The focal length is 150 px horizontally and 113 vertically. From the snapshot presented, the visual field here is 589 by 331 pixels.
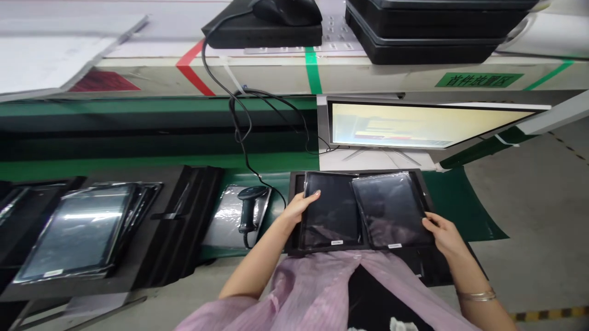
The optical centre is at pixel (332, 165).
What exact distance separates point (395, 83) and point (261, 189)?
50.7cm

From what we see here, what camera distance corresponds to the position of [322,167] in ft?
1.940

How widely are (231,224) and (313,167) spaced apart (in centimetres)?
37.2

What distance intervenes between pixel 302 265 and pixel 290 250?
112 millimetres

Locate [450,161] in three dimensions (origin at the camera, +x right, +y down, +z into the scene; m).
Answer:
(0.438, -0.018, 0.544)

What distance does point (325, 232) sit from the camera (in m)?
0.503

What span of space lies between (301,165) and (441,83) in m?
0.494

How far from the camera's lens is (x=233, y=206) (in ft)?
1.668

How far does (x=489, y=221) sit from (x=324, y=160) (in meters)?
0.697

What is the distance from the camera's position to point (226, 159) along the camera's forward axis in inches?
22.13

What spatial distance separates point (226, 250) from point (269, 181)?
0.310m

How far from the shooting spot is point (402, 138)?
1.516 ft

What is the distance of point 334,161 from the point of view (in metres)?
0.597

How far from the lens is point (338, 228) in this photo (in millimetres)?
538

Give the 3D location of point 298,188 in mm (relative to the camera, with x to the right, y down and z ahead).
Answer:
(-112, 98, 476)

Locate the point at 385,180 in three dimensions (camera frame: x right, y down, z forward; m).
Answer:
(0.148, 0.053, 0.407)

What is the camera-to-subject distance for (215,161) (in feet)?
1.804

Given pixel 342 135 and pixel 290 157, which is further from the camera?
pixel 290 157

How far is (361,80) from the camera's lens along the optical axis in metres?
0.210
